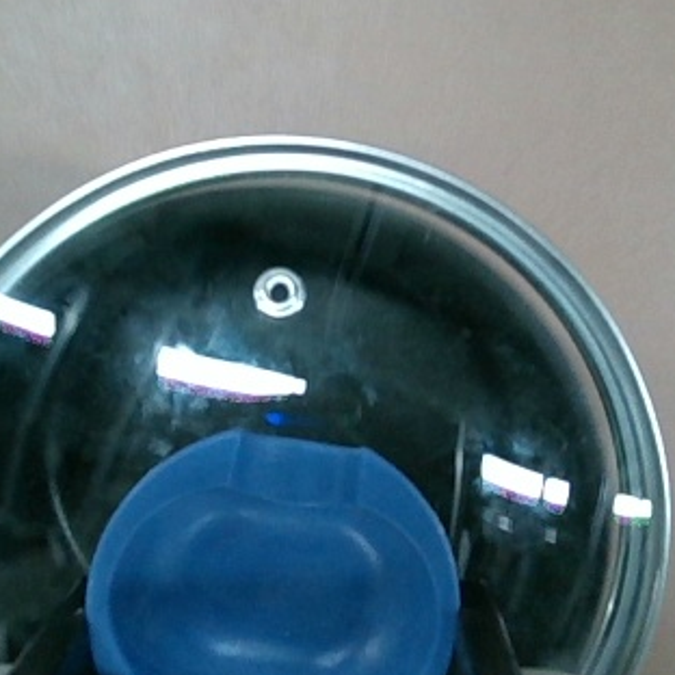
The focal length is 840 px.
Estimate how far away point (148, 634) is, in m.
0.129
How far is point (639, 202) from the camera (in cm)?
29.6
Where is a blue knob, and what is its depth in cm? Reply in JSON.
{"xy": [275, 561], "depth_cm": 13.3}
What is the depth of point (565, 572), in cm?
18.0
